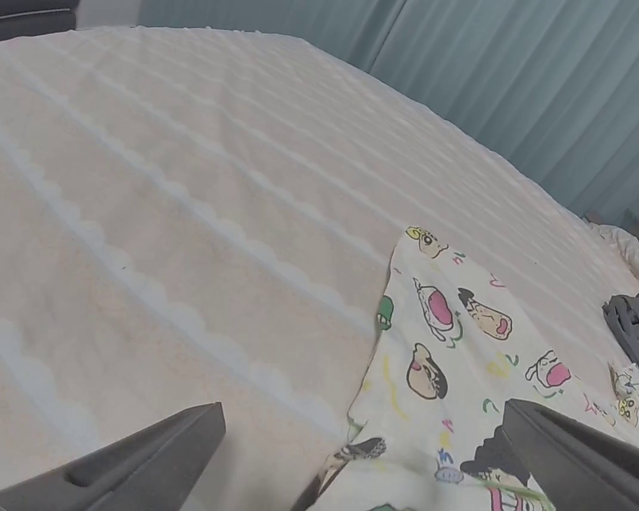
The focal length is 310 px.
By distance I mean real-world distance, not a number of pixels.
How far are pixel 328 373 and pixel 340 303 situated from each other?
0.183ft

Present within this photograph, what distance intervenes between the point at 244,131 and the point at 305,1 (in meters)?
1.40

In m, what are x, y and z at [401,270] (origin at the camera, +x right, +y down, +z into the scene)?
(0.072, 0.014, 0.263)

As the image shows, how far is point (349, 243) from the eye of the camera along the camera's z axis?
26.9cm

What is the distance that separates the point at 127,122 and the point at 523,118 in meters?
1.51

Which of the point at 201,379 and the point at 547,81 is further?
the point at 547,81

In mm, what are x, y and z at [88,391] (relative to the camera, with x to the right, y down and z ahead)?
(-108, 61, 119)

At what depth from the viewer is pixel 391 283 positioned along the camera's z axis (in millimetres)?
241

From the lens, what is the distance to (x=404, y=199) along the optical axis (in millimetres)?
378

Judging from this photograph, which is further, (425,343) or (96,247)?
(425,343)

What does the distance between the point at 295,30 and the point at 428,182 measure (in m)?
1.36

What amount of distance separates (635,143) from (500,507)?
5.852 ft

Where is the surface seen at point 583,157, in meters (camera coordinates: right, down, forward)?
(1.243, -0.480, 1.107)

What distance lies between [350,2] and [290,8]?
1.012ft

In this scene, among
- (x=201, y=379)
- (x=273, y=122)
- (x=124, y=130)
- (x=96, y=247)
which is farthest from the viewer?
(x=273, y=122)

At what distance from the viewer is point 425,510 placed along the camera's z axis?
4.74 inches

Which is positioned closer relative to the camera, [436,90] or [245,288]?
[245,288]

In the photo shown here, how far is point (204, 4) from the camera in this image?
55.65 inches

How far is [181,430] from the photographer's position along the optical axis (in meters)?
0.08

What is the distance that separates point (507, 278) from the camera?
0.34 m

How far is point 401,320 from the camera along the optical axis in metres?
0.22

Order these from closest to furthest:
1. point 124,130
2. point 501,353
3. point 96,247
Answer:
point 96,247, point 501,353, point 124,130

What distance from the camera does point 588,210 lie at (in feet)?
4.15
